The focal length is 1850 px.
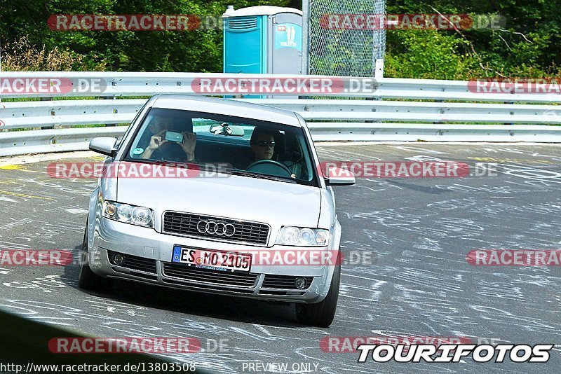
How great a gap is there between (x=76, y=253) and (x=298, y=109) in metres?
20.5

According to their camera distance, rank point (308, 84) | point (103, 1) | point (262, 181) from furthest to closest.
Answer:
point (103, 1)
point (308, 84)
point (262, 181)

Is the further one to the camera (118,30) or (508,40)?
(508,40)

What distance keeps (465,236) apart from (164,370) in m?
16.8

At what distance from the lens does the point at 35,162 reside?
2608 cm

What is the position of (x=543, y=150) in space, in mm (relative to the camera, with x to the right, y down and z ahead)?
(5677, -781, 39906)

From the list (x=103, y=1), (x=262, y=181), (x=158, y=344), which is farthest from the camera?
(x=103, y=1)

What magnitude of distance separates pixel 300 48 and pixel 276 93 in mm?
8681

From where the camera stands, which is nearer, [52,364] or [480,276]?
[52,364]

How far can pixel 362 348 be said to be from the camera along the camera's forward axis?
12.0m

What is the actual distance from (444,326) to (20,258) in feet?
12.1

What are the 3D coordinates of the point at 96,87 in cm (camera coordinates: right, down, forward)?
(-297, -160, 2977)

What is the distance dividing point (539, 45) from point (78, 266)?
54.5 metres

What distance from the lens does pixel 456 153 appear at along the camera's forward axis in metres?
36.5

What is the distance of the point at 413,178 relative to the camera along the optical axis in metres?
30.1

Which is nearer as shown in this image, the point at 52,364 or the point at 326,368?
the point at 52,364

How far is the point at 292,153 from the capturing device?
14.8m

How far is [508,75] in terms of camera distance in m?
66.4

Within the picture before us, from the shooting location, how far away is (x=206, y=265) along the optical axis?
39.3ft

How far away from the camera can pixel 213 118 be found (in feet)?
48.4

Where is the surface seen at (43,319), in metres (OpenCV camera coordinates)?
(-1.44, 0.80, 11.20)

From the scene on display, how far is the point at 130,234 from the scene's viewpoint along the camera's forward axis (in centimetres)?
1201

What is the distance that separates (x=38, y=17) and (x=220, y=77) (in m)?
24.7
